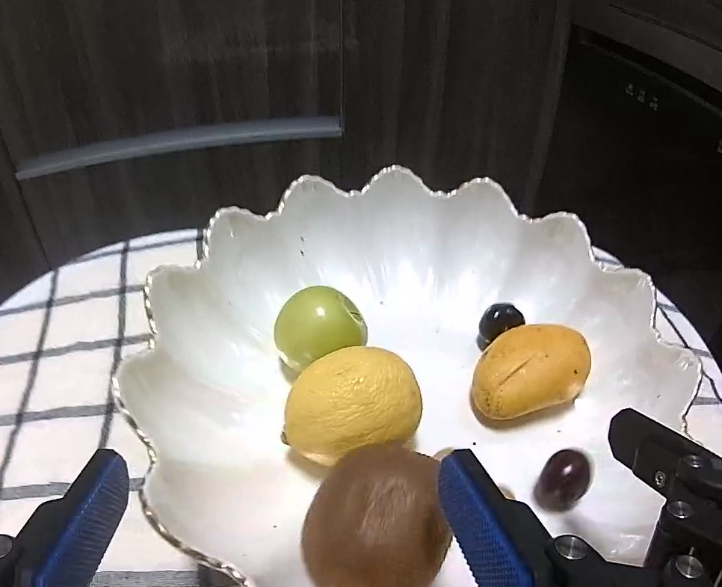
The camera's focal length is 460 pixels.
**Question:** Measured from the camera, is the white scalloped bowl near <439, 258> farther than the brown kiwi near <375, 531>?
**Answer:** yes

**Question:** How far does the mango near <532, 372> lie from the point of view of this shot?
**Answer:** 0.224 m

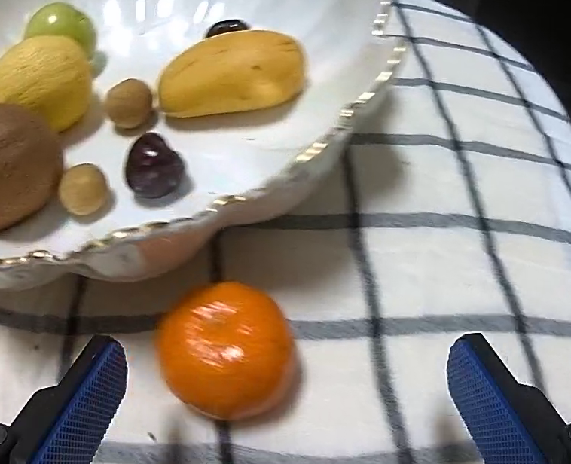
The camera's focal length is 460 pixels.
**Question:** Measured from the camera, is the lemon near <41, 80> farther than the white scalloped bowl near <340, 46>?
**Answer:** no

**Question:** How far does the checked cloth near <429, 446> lie from the point of view of this shot?
**Answer:** 0.145 m

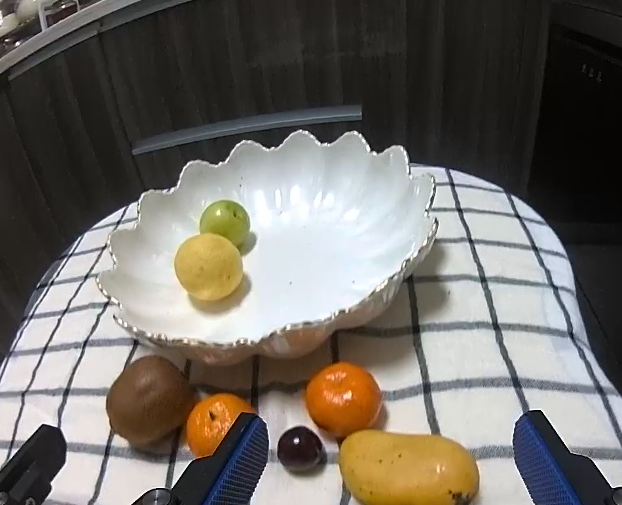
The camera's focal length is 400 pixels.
**Question:** Measured from the camera, is the smooth yellow mango near <408, 475> farther than the dimpled lemon near <209, 267>?
**Answer:** no

**Question:** How far does the surface at <385, 420> lie from the point of view of this shot?
**Answer:** 0.233 m

